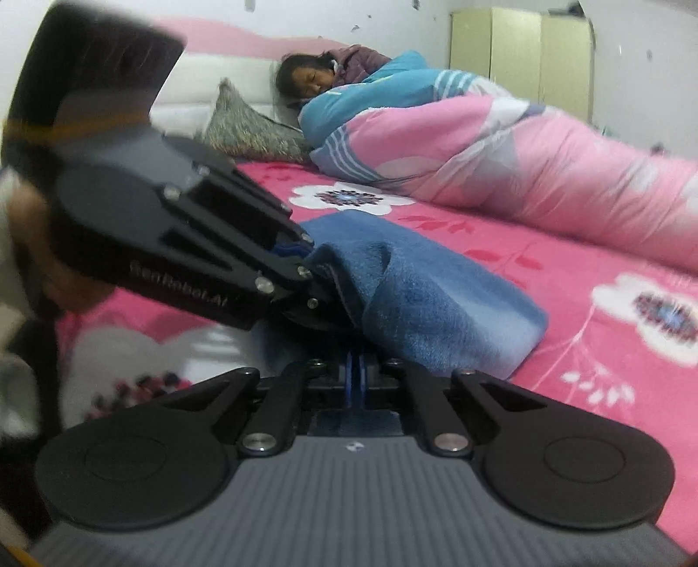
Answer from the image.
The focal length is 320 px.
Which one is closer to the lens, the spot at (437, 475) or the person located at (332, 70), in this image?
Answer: The spot at (437, 475), by the look of it.
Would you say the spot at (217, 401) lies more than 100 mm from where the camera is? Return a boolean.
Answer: False
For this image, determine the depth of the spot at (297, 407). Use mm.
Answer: 76 mm from the camera.
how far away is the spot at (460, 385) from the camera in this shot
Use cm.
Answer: It's roughly 8 cm from the lens.
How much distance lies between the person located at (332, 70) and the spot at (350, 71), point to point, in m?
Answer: Around 0.07 m, point to point.
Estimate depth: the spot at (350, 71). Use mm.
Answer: Somewhere near 1051 mm.
